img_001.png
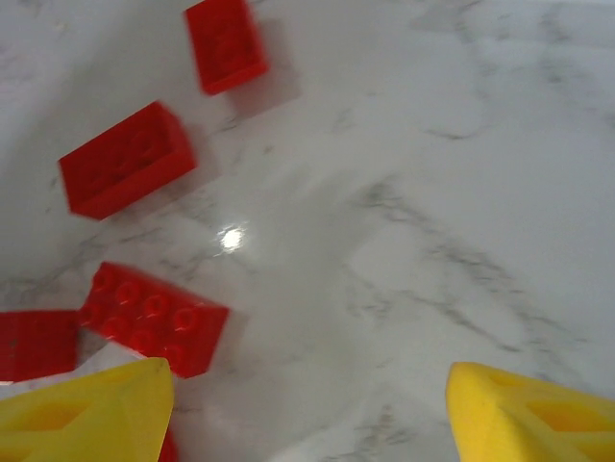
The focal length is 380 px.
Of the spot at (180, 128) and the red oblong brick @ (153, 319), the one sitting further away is the spot at (180, 128).
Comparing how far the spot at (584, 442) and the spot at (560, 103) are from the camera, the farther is the spot at (560, 103).
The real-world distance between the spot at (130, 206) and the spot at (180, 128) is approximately 51 millimetres.
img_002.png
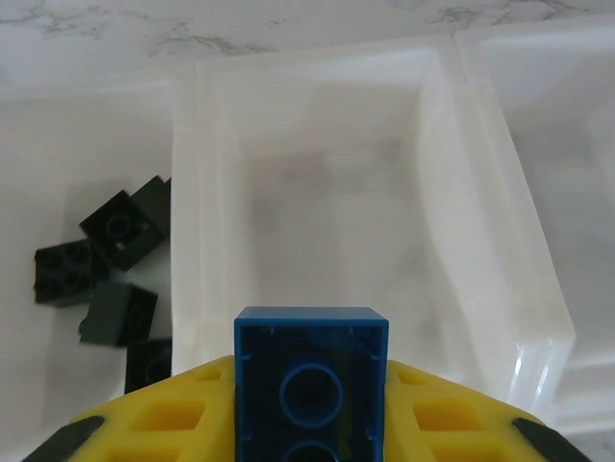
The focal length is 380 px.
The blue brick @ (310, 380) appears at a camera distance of 82 millimetres.
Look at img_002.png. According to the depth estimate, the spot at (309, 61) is 174 millimetres from the camera.
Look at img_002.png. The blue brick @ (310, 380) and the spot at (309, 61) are 145 millimetres apart.
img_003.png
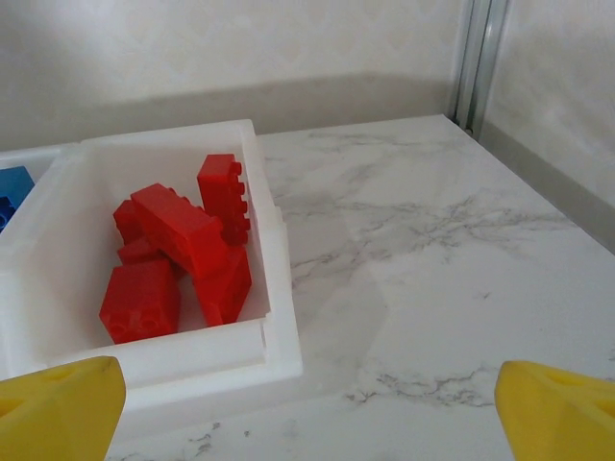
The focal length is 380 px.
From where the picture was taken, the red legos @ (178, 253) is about 208 millimetres away.
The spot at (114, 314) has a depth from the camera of 185 millimetres.
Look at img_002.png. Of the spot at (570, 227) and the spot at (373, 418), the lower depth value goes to the spot at (373, 418).
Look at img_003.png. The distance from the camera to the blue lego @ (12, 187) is 221 millimetres.
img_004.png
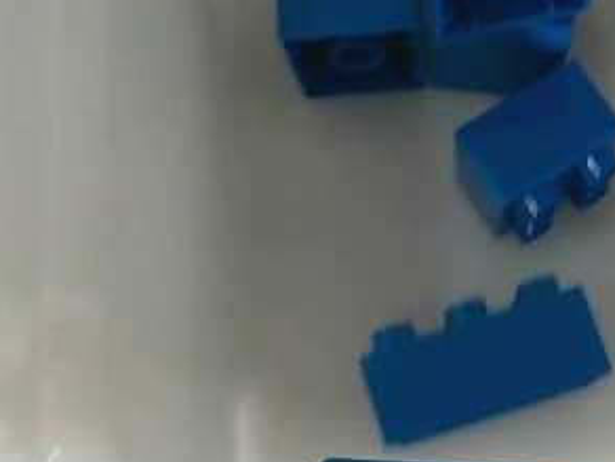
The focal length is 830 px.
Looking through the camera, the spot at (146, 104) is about 160 millimetres away.
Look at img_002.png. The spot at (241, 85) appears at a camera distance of 175 millimetres.
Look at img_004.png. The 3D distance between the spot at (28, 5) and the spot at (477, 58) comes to 93 millimetres.
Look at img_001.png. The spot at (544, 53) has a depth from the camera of 158 millimetres.
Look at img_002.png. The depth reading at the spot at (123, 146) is 210 millimetres.
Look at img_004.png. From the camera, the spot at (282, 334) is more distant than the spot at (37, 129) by 62 millimetres.
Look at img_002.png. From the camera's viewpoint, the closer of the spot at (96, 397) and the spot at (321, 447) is the spot at (321, 447).
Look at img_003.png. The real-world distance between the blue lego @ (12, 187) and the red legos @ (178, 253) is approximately 111 millimetres.
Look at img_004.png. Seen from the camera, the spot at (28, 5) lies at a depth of 148 millimetres.
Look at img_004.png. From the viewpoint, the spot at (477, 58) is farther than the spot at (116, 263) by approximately 49 millimetres.
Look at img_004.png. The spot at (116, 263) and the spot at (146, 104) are 36 millimetres apart.
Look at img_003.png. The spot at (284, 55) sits 427 millimetres from the camera.
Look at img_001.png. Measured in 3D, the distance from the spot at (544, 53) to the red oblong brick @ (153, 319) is 200 millimetres.
